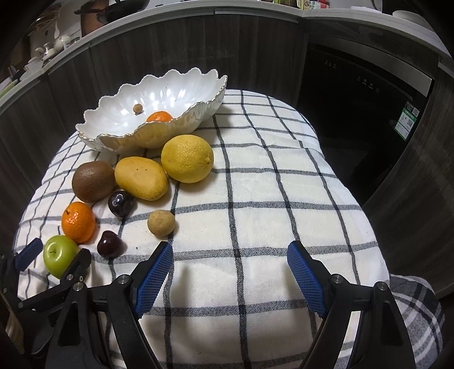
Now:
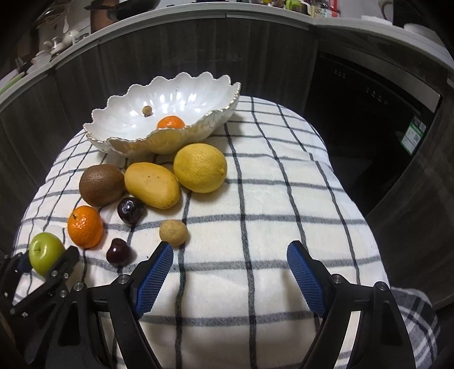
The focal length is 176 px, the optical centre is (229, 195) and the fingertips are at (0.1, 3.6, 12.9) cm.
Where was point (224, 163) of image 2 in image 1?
[210, 152]
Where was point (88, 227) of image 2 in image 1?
[80, 221]
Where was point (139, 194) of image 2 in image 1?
[128, 187]
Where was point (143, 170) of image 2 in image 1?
[132, 164]
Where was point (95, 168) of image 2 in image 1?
[87, 165]
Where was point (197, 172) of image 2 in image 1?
[182, 161]
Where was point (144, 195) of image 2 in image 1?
[132, 187]
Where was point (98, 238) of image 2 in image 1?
[90, 232]
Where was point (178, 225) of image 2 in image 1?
[165, 215]
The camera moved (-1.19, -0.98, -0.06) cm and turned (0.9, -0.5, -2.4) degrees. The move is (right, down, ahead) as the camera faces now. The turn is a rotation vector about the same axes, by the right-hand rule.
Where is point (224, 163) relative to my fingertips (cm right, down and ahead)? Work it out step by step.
In image 1: (210, 152)
Lens distortion: small
Without the rotation = (210, 152) rotated by (-0.9, 0.5, 2.4) degrees = (213, 154)
Shift in x = 213 − 224 = -11 px
Pixels from centre = 213 − 229 = -16 px
Depth = (focal length × move right − pixels from centre × move ahead) ÷ shift = (176 × (-1.19) − (-16) × (-0.06)) ÷ (-11) = (-209.44 − 0.96) ÷ (-11) = -210.4 ÷ (-11) = 19.1 cm
Right of the camera = (x − centre x) × depth ÷ focal length = (224 − 229) × 19.1 ÷ 176 = -0.5 cm
Down from the camera = (y − centre y) × depth ÷ focal length = (163 − 195) × 19.1 ÷ 176 = -3.5 cm
Offset = (right, down, depth) − fingertips = (-0.5, -3.5, 19.1) − (0.1, 3.6, 12.9) = (-0.6, -7.1, 6.2) cm
Between the fingers? no
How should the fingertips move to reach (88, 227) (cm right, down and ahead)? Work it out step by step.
In image 1: (80, 221)
Lens distortion: too large to triangulate
Depth by eye ≈ 13.5 cm
Right of the camera ≈ -14.6 cm
Down from the camera ≈ 3.3 cm
Offset = (right, down, depth) − fingertips = (-14.6, 3.3, 13.5) − (0.1, 3.6, 12.9) = (-14.7, -0.3, 0.6) cm
Between the fingers? no
